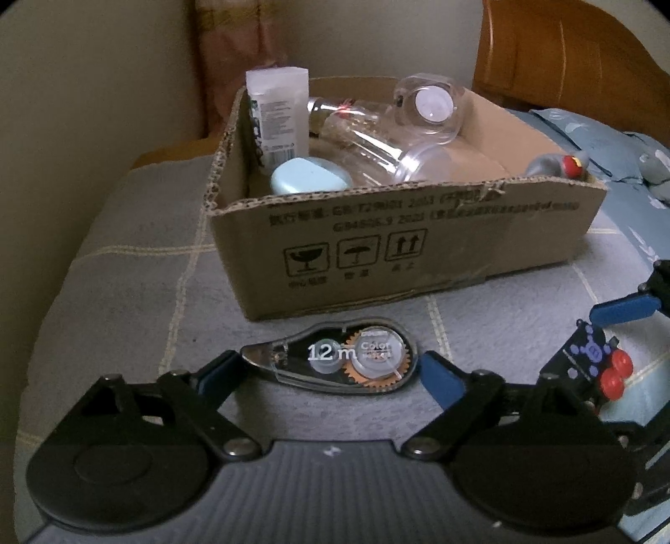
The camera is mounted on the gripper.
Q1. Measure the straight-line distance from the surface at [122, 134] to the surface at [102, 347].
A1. 14.6 inches

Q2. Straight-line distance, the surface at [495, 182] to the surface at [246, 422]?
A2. 6.5 inches

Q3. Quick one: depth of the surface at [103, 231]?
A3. 8.8 inches

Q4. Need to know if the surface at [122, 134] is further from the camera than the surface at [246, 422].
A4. yes

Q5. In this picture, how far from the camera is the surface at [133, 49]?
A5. 12.8 inches

